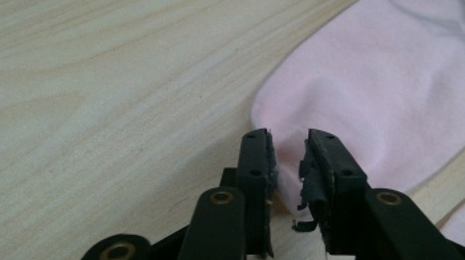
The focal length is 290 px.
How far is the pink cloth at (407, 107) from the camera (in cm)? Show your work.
Real span ~ 8.7 cm
Opposite edges: (337, 18), (449, 161)
Span in the image = sqrt((449 - 337)**2 + (161 - 18)**2) = 182 px
Distance from the camera = focal length * real span / span in the image = 290 * 8.7 / 182 = 13.9 cm
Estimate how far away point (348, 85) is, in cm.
13.0
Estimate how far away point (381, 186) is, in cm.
11.5
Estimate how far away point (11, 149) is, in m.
0.107
